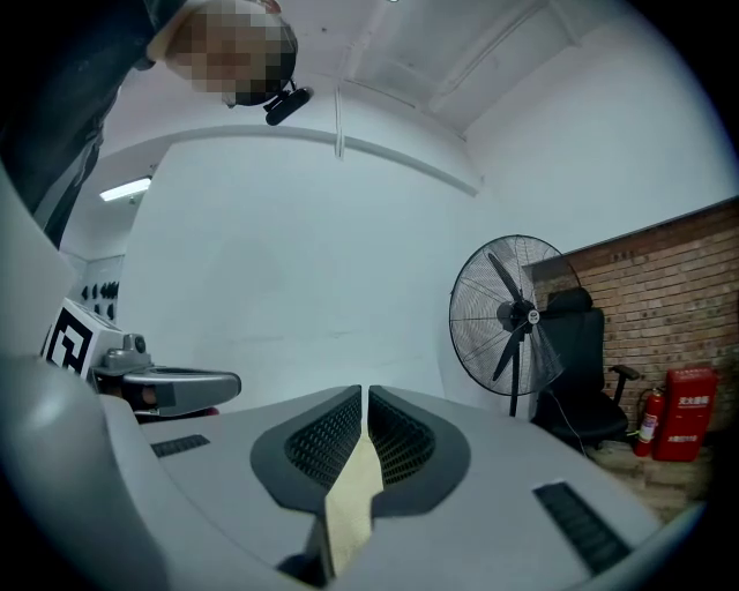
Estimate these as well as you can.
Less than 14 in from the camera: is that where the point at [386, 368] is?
No.
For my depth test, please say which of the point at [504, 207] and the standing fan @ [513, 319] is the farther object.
point at [504, 207]
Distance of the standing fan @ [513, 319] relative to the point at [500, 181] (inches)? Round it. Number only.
49
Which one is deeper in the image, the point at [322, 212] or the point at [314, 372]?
point at [322, 212]
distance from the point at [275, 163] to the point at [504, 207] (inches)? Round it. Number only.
64
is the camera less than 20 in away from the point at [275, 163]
No.
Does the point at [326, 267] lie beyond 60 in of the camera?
No.
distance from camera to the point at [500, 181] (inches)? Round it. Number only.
43
